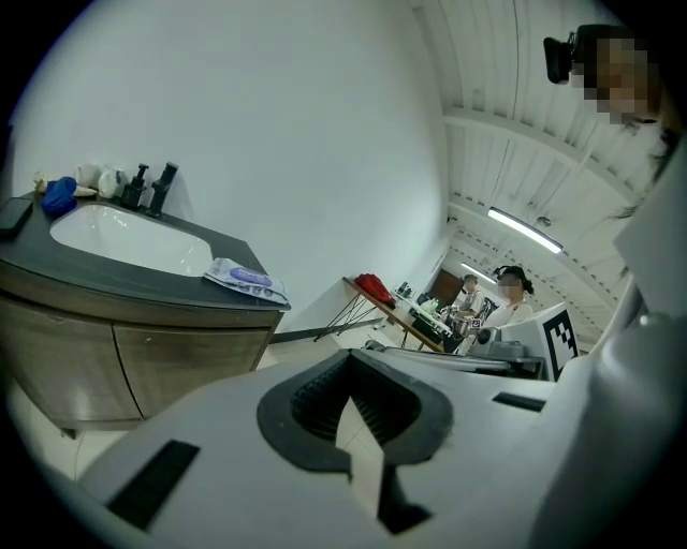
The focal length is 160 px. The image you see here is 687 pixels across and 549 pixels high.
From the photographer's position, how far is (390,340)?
260.9cm

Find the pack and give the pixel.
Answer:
(245, 279)

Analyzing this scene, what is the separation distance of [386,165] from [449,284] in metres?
3.746

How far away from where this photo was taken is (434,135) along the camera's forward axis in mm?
1263

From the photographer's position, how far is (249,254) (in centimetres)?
58.8

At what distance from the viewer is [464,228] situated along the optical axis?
3389 millimetres

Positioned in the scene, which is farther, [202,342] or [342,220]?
[342,220]

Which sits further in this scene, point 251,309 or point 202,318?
point 251,309

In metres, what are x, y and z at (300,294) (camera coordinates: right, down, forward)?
(-0.321, 0.153, 1.136)

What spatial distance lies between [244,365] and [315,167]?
896 mm

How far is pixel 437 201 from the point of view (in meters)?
2.142

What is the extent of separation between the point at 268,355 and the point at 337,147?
145.3cm

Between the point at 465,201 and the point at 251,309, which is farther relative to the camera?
the point at 465,201

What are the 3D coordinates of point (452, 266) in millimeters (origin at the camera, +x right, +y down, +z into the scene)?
(2947, -183, 3956)

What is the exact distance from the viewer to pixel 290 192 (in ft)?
2.352

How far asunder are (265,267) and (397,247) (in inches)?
59.95

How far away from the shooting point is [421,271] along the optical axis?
10.598ft

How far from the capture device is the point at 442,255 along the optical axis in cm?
342.9
